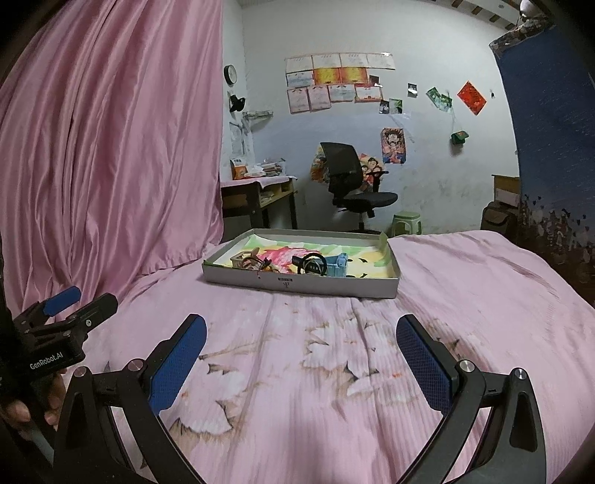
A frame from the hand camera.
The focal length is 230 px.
1. At which pixel can you see the desk, and how far away, in centimeters? If something is missing from the image, reply "not visible".
(260, 197), 123.8 cm
2. Point to a black office chair, then give the depth in centimeters. If something is missing from the image, reply "not visible".
(353, 186), 193.3 cm
3. Find a shallow grey box tray and give the pixel. If something is missing from the image, reply "not visible".
(298, 285)
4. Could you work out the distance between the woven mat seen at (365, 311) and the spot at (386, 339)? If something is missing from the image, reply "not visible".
not visible
